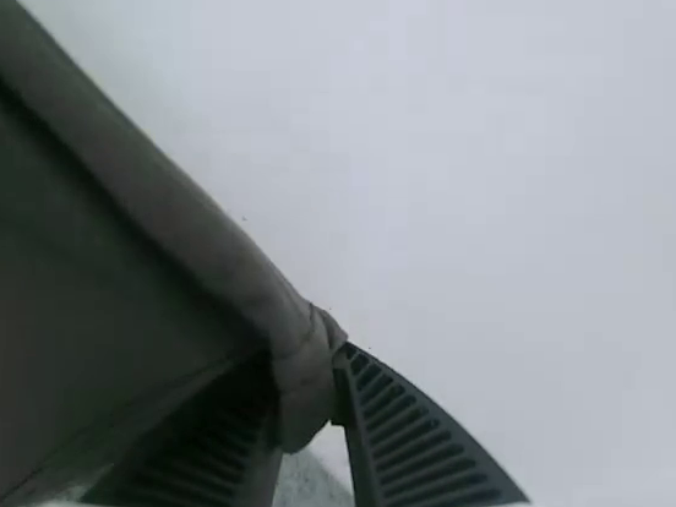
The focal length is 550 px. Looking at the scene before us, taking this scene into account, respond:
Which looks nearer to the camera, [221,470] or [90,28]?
[221,470]

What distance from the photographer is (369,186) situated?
1.301 feet

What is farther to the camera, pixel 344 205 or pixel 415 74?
pixel 344 205

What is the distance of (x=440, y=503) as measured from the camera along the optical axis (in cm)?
8.2

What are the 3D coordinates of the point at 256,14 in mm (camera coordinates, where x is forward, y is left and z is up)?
(362, 53, 156)

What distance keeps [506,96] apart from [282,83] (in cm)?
14.6

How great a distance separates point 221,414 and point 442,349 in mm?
348

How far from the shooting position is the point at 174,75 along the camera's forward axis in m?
0.388

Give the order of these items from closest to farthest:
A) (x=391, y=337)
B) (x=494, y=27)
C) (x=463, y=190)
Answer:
1. (x=494, y=27)
2. (x=463, y=190)
3. (x=391, y=337)

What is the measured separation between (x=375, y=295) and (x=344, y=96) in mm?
155

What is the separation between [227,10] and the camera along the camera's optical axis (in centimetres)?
36.5

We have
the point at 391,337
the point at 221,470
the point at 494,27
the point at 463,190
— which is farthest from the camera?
the point at 391,337

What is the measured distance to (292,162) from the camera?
40.2 cm

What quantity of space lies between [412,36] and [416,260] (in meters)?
0.155

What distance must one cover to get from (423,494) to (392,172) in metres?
0.316

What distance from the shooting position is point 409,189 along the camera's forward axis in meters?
0.386

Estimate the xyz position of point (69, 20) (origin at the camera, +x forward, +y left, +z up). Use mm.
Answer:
(393, 187, 162)

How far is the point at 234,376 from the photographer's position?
0.114 m

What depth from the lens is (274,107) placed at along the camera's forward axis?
15.00 inches

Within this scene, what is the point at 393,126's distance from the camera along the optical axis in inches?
14.51

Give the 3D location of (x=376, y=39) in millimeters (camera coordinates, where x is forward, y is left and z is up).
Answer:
(347, -24, 135)

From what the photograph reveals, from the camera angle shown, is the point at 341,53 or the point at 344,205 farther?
the point at 344,205
